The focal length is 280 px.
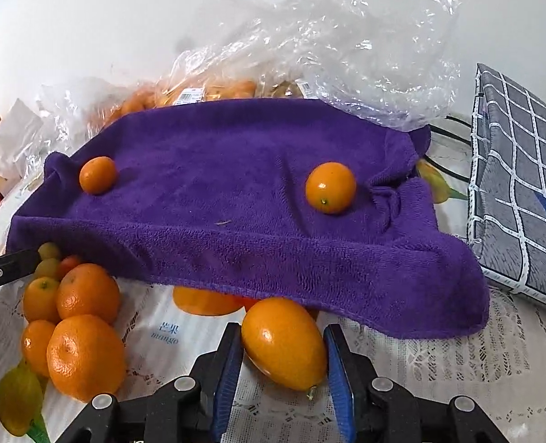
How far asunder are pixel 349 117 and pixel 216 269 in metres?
0.192

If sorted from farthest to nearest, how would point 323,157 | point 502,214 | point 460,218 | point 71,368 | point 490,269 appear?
point 323,157 → point 460,218 → point 502,214 → point 490,269 → point 71,368

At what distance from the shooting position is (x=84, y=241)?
15.1 centimetres

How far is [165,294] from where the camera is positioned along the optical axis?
0.490 feet

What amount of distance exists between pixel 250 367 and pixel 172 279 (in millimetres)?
67

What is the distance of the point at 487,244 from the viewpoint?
0.413 feet

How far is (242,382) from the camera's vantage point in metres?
0.108

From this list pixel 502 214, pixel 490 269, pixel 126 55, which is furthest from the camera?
pixel 126 55

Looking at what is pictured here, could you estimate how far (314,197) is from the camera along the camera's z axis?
0.172 meters

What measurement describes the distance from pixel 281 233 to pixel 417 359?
0.345 feet

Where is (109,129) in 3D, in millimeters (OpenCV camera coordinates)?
(-205, -123, 297)

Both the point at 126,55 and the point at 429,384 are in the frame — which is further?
the point at 126,55

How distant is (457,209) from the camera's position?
0.608 ft

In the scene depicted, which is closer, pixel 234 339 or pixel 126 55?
pixel 234 339

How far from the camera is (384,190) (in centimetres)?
17.9

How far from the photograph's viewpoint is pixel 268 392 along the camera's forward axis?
104 mm

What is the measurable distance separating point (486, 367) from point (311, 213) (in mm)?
141

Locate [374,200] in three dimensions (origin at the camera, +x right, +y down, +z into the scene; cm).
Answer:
(6.9, -1.5, 18.3)

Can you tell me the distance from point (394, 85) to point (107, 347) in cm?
31.5

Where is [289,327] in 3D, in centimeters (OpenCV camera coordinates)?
(0.6, 4.0, 10.0)

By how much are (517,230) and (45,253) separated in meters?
0.335

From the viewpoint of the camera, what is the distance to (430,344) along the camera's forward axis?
111mm

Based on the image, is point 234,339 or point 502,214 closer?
point 234,339
